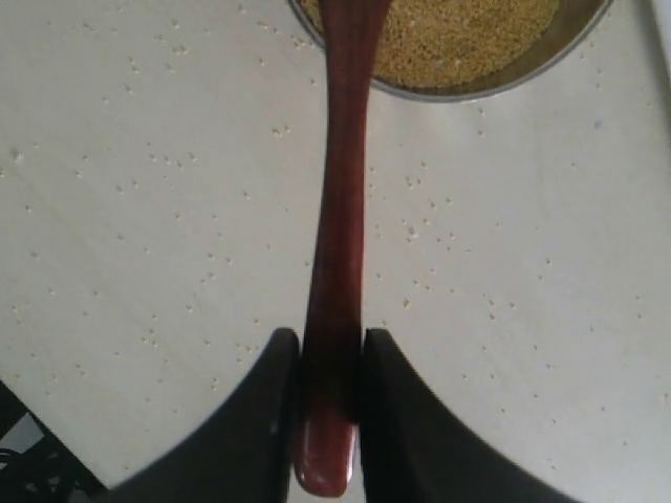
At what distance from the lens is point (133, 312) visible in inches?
11.18

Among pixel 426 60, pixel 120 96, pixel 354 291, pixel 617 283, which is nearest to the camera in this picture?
pixel 354 291

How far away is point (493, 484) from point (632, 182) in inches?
10.77

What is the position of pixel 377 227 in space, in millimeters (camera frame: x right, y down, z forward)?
(24, -1, 282)

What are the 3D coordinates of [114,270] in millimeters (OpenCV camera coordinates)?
(-116, 22, 277)

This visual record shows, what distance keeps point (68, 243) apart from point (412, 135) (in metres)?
0.19

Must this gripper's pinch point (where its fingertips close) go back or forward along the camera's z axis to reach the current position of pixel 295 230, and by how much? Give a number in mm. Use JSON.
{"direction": "forward", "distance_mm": 159}

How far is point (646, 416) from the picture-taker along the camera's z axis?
0.33m

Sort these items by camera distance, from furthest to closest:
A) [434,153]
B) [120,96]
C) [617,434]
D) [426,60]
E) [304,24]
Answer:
1. [617,434]
2. [434,153]
3. [120,96]
4. [426,60]
5. [304,24]

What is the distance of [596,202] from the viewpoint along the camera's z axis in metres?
0.29

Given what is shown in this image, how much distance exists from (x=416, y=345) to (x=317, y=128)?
13.9 cm

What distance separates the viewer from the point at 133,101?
0.25 metres

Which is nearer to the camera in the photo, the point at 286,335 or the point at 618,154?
the point at 286,335

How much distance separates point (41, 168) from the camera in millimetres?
259

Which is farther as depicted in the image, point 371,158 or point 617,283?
point 617,283

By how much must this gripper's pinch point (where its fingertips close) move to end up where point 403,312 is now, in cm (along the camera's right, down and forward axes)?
(4.1, 1.6, 17.8)

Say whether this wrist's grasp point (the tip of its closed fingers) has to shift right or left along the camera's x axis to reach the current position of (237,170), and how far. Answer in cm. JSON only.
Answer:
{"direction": "left", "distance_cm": 4.9}

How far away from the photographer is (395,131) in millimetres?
269

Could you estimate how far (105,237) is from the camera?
0.890 ft

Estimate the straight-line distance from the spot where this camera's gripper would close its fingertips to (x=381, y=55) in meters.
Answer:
0.14

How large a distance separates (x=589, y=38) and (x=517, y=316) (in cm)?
15.5

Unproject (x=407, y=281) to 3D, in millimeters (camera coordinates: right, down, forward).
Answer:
(42, 29, 293)

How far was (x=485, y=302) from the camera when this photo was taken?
300 millimetres

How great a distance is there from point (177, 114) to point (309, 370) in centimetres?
18.9

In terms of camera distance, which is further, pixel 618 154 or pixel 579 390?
pixel 579 390

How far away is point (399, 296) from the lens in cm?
29.5

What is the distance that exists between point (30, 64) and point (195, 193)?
0.10 m
